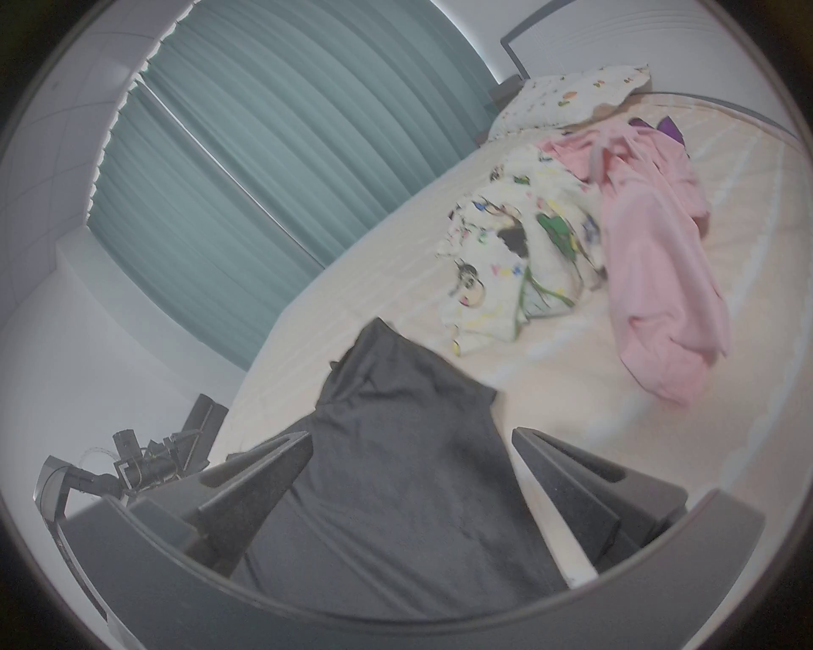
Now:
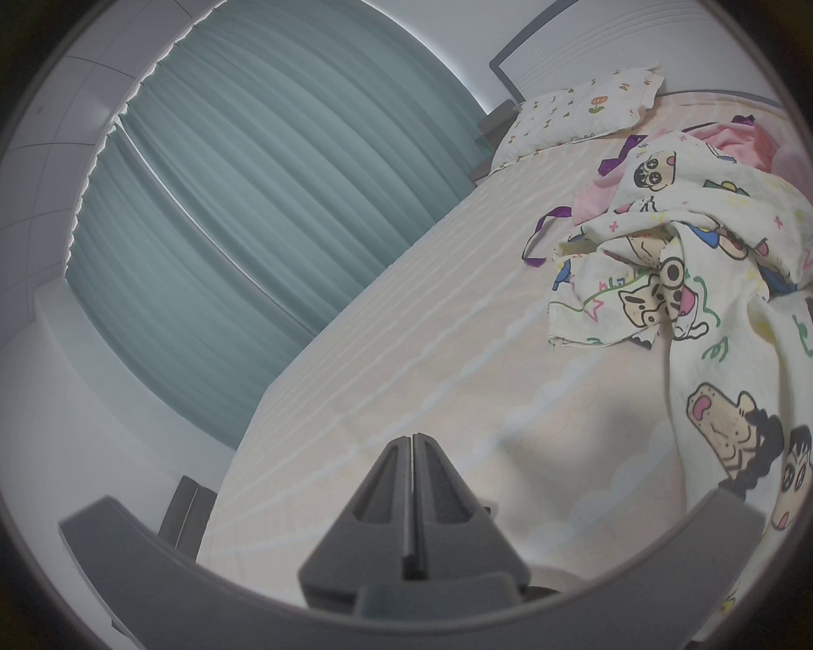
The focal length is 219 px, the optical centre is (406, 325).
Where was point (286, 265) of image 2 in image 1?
[302, 206]
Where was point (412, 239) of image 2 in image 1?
[414, 190]
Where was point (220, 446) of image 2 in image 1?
[234, 368]
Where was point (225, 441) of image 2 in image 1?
[239, 363]
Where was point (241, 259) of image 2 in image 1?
[263, 199]
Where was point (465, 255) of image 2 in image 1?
[431, 211]
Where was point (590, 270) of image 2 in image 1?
[453, 222]
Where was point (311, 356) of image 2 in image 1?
[321, 279]
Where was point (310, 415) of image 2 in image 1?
[320, 308]
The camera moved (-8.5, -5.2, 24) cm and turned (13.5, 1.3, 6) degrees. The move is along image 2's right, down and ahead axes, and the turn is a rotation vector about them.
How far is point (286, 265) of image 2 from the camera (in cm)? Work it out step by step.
Same point in image 1: (302, 206)
Lens distortion: too large to triangulate
Estimated depth ≈ 114.2 cm
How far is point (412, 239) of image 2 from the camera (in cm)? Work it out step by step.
Same point in image 1: (414, 190)
Lens distortion: too large to triangulate
Estimated depth ≈ 121.8 cm
